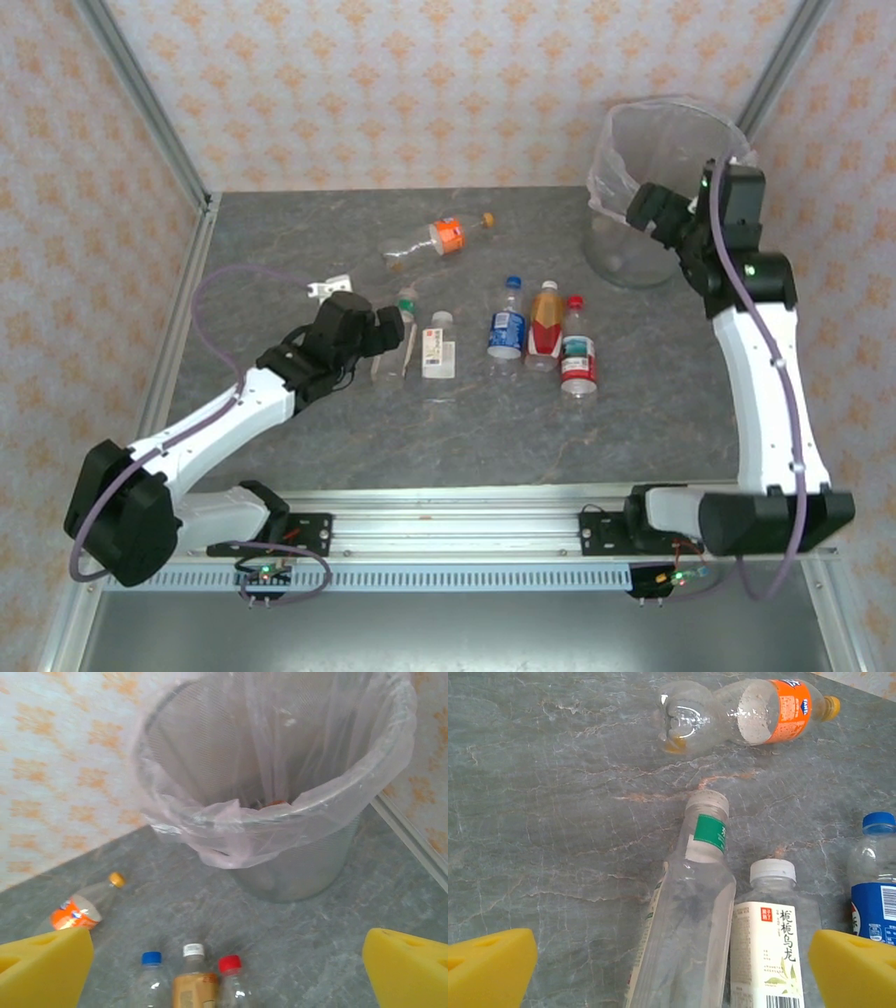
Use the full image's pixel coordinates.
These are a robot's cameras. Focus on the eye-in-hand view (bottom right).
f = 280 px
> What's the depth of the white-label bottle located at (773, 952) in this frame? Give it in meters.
around 0.206 meters
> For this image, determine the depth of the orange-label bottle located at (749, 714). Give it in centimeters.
around 29.3 centimeters
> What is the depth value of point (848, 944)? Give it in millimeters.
around 78 millimeters
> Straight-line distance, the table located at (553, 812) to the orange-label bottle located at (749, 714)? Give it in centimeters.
around 22.4 centimeters
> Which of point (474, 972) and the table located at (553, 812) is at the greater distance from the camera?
the table located at (553, 812)
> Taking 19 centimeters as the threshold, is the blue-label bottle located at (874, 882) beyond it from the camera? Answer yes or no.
yes
